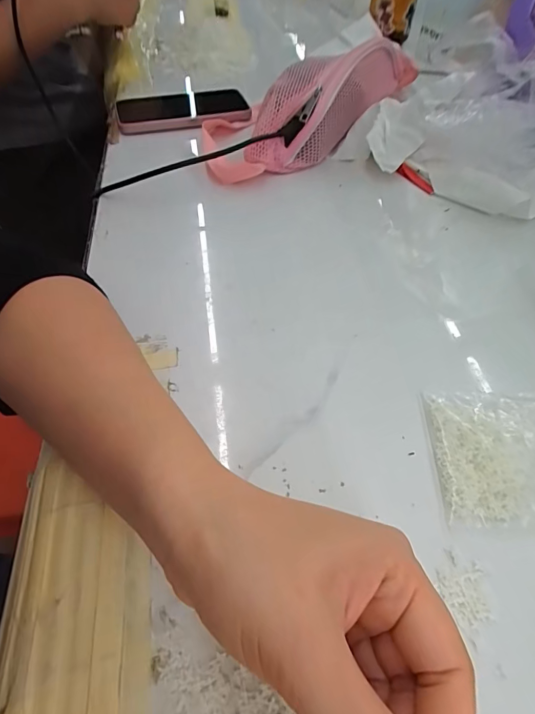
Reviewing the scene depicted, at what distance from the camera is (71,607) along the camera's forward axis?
0.194 meters

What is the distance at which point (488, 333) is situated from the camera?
50.4 cm

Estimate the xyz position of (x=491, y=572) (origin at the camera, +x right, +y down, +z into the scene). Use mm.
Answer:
(119, 114, 214)

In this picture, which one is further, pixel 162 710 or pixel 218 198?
pixel 218 198

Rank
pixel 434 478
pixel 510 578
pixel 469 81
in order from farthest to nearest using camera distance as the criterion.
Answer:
1. pixel 469 81
2. pixel 434 478
3. pixel 510 578

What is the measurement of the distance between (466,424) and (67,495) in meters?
0.245

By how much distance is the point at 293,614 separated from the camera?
120 millimetres

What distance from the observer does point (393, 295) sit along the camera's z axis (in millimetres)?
517

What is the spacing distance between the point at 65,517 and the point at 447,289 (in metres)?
0.452

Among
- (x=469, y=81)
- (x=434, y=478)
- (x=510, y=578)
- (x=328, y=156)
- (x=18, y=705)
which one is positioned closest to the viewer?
(x=18, y=705)

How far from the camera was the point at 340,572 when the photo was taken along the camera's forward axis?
13.5 centimetres

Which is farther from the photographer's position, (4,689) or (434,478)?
(434,478)

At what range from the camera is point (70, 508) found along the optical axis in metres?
0.221

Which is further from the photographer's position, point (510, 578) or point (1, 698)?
point (510, 578)

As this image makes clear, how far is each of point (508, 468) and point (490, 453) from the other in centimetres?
1.2

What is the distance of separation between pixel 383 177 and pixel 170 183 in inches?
8.78

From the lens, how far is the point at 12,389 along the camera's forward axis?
0.768 ft

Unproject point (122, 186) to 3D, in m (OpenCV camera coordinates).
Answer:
(-0.142, -0.167, 0.396)

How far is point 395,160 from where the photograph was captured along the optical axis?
43.0 centimetres

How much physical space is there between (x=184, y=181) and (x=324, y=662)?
399 mm

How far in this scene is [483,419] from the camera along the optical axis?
263mm

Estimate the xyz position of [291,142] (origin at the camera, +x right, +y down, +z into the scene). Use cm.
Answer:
(2.5, -22.3, 42.1)

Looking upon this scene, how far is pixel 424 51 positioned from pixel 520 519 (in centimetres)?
74.8
